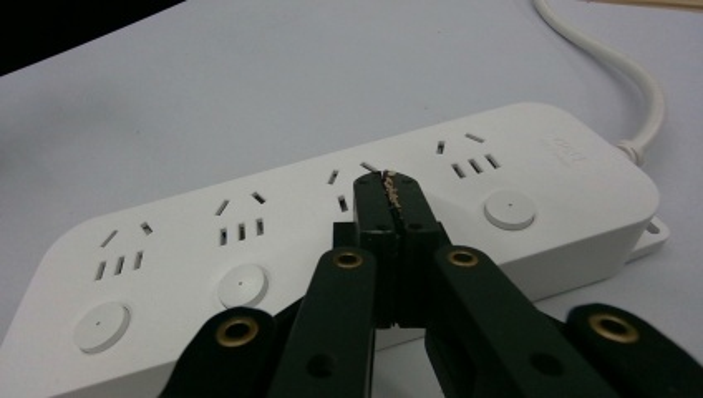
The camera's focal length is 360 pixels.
Q1. Say the depth of the round button at pixel (508, 208). Report lengths in centimetres.
A1. 10.9

Q2. Checking: how far is the strip at pixel (249, 241) from my camera right now? Report lengths in centimetres.
A2. 11.7

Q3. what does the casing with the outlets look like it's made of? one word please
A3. plastic

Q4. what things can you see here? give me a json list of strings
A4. ["power strip", "power cord", "robot gripper", "table surface"]

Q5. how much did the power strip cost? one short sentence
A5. i can't tell its price from the photo.

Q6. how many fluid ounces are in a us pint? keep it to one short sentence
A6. there are 16 us fluid ounces in a us pint.

